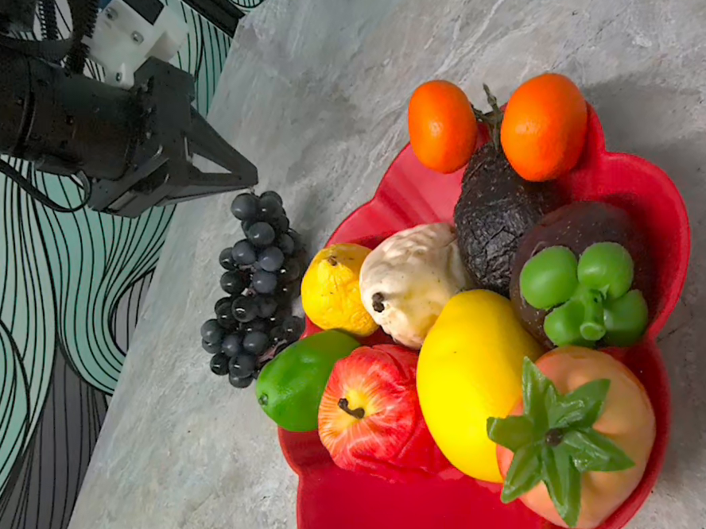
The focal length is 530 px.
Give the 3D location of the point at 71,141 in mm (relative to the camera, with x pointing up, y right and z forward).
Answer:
(65, -160, 379)

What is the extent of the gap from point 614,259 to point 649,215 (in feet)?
0.116

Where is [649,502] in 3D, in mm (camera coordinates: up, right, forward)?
(-94, 125, 198)

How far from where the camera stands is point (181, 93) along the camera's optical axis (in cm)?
40.4

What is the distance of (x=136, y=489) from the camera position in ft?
1.901

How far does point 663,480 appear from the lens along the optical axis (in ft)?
0.646

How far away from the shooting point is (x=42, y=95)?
36.3 cm

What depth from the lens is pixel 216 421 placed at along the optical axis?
513 millimetres

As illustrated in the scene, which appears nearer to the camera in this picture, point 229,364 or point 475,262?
point 475,262

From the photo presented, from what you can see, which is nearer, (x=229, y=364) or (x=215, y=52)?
(x=229, y=364)

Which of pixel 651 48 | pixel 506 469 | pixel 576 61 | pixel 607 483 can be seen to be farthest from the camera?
pixel 576 61

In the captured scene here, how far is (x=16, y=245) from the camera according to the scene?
0.749m

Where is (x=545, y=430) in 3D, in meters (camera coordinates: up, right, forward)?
(-0.051, 0.063, 0.164)

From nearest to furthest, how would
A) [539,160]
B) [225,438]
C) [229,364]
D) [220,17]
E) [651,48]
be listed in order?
[539,160], [651,48], [229,364], [225,438], [220,17]

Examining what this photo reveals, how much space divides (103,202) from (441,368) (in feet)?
0.975

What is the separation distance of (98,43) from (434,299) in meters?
0.303

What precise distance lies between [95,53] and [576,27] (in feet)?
1.063

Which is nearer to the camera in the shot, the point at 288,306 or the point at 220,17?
the point at 288,306

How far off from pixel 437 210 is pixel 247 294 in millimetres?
191

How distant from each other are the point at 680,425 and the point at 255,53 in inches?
28.20

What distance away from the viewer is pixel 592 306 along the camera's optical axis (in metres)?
0.188

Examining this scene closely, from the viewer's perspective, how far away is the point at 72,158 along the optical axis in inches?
15.21

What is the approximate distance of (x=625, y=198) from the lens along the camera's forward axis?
22.4 cm
